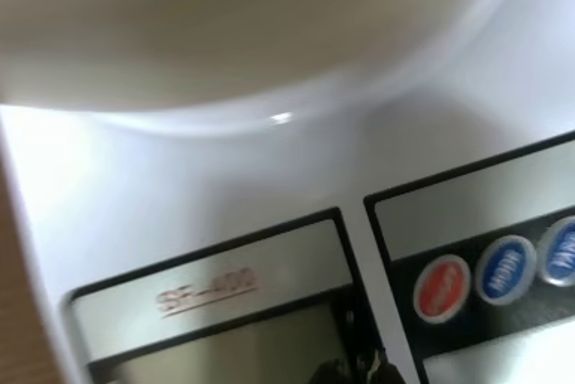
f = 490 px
How far away from the viewer does the white scale sit in cm? 10.7
Tell me the distance from the viewpoint to the blue TARE button at pixel (507, 263). I need it in cm. 10.4
What's the blue TARE button at pixel (507, 263)'s width in cm? 1.2
